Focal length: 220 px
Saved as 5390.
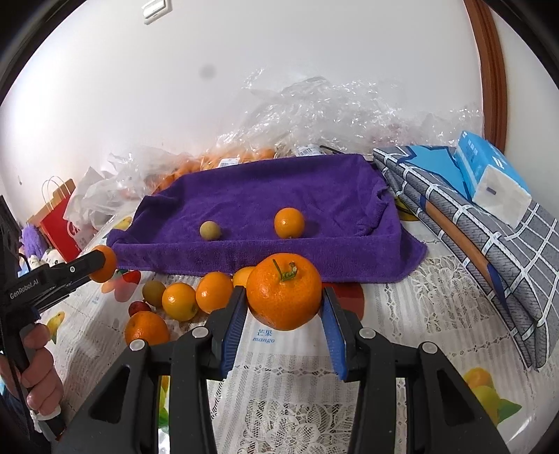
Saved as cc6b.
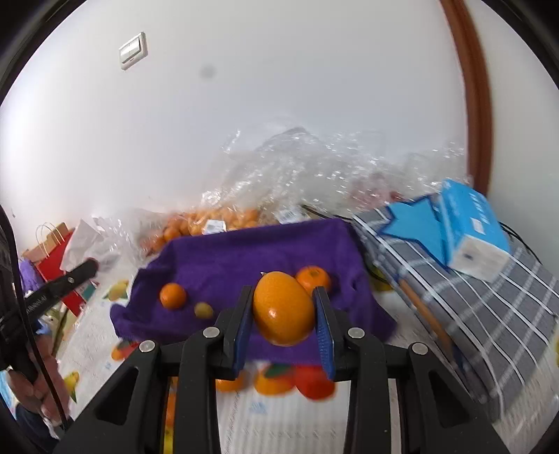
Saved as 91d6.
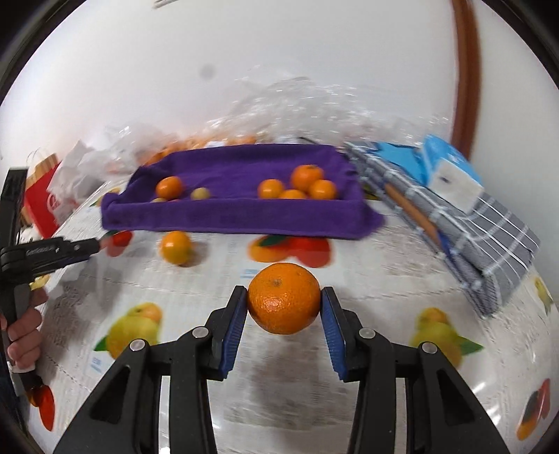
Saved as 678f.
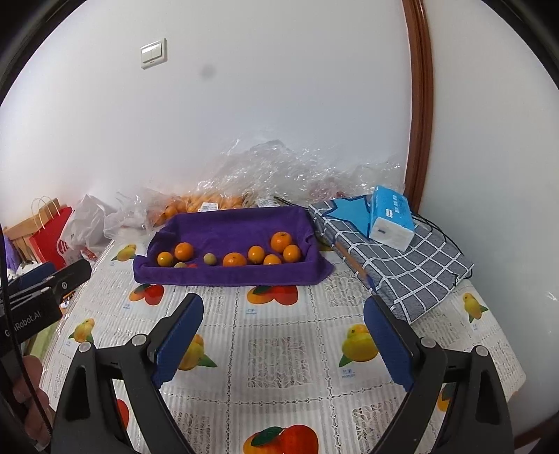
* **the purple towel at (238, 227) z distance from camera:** 510 mm.
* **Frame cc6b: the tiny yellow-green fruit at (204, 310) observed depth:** 249 mm.
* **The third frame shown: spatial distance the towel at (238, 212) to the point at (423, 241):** 210 mm.
